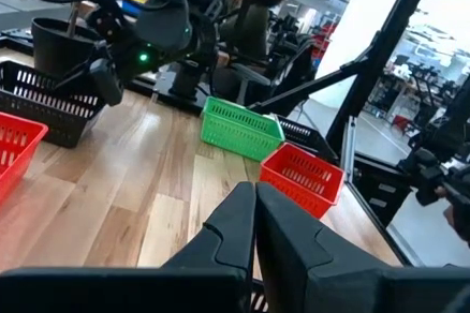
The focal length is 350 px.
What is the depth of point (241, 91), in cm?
75.0
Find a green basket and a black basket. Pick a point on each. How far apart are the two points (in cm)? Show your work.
Green basket: pixel (240, 131), depth ≈ 63.2 cm
Black basket: pixel (26, 102), depth ≈ 43.5 cm
Difference across the image ≈ 28.0 cm
Depth difference = 63.2 - 43.5 = 19.7 cm
Total distance = sqrt(difference across the image^2 + depth difference^2) = sqrt(28.0^2 + 19.7^2) = 34.2 cm
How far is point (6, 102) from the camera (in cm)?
43.6
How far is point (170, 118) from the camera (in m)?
0.697
